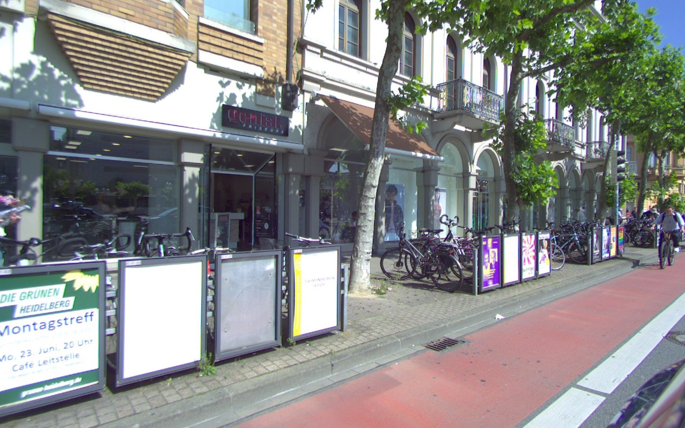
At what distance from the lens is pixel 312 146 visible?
954 centimetres

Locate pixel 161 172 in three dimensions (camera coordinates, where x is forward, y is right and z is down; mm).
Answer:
(8616, -4156, -919)

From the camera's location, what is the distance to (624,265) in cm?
1014

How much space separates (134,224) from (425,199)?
8.76 m

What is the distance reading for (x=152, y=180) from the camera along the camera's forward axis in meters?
8.62

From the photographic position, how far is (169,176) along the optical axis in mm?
8689

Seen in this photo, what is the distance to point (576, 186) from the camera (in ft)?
74.5

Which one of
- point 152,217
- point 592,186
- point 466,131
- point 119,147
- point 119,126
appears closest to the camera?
point 119,126

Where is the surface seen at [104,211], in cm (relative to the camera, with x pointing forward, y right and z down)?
(897, -568, -6)

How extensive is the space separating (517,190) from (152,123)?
29.0 feet

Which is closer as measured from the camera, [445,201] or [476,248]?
[476,248]

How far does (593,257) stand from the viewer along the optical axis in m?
10.1

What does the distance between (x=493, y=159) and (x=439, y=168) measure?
443cm

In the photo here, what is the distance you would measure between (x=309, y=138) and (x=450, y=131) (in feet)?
20.7

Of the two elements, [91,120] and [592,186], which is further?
[592,186]

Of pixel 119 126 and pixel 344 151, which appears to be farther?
pixel 344 151

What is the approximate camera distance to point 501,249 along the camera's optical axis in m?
6.73

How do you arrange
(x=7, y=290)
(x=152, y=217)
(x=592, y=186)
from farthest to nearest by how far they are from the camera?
(x=592, y=186)
(x=152, y=217)
(x=7, y=290)

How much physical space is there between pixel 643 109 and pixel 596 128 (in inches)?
315

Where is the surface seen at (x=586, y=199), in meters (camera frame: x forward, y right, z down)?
(25.43, 16.49, -0.97)

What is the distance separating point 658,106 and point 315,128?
558 inches

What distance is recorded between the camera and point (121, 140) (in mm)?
10451

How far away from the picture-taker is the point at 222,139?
7851 mm
